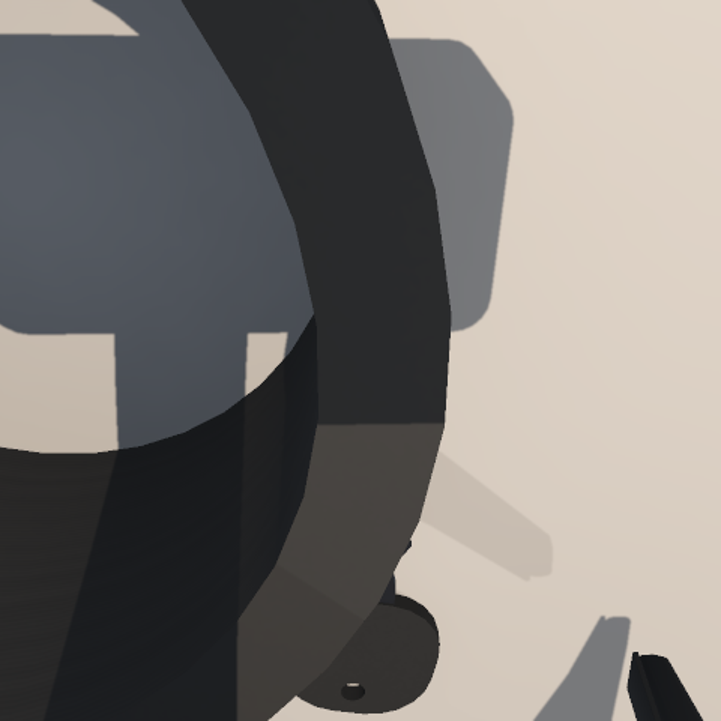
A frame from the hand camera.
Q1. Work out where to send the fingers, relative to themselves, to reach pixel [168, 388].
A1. 33mm to the left, 44mm up and 10mm forward in the hand's frame.

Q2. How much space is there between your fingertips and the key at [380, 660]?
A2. Around 10mm to the key at [380, 660].

